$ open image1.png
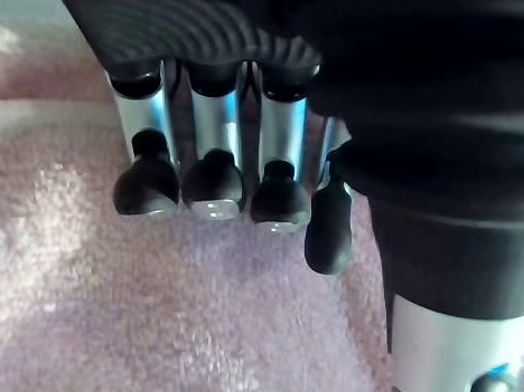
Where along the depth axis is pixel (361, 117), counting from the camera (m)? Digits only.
0.057
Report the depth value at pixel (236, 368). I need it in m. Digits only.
0.108
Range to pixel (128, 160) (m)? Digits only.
0.124
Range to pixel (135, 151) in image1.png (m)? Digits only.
0.117
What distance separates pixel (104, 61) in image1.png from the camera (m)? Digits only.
0.093
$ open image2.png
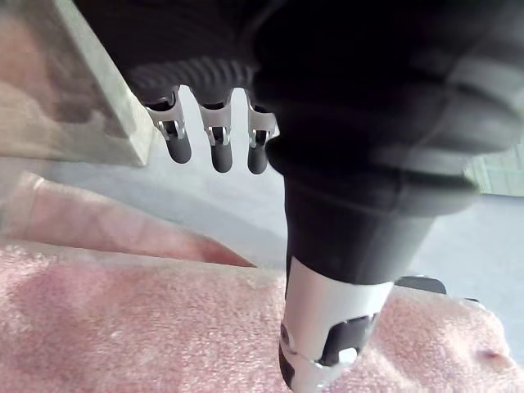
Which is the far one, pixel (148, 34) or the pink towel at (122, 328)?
pink towel at (122, 328)
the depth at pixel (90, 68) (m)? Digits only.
0.134
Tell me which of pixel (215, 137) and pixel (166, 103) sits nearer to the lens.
pixel (166, 103)
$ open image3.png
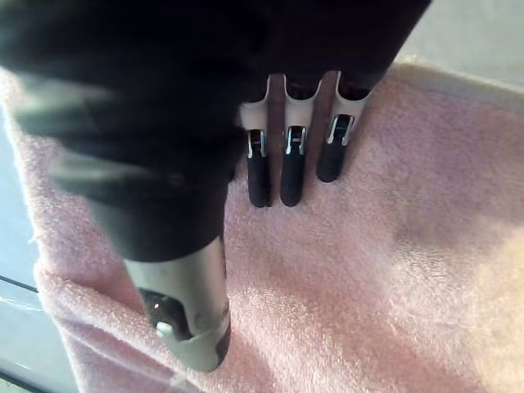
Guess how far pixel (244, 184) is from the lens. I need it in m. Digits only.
0.159
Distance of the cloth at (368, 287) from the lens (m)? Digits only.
0.151
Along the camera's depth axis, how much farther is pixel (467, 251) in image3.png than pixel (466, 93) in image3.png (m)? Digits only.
0.029
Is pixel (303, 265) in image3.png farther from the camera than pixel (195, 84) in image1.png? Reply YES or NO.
YES.
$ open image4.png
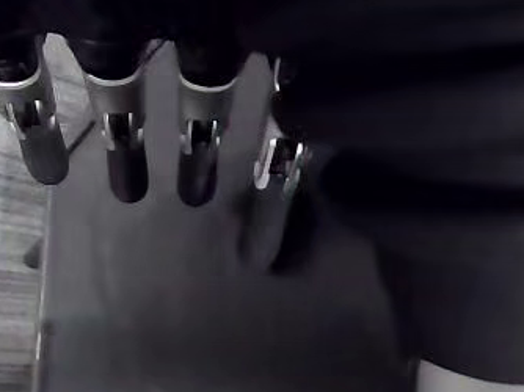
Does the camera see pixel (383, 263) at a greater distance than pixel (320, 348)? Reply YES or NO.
NO.
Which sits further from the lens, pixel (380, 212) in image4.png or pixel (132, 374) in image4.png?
pixel (132, 374) in image4.png
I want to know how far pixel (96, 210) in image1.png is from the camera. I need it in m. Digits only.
0.120
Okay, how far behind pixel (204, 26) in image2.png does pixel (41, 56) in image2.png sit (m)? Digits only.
0.062
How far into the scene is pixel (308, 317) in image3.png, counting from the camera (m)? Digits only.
0.148
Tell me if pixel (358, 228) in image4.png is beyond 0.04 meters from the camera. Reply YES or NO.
YES.
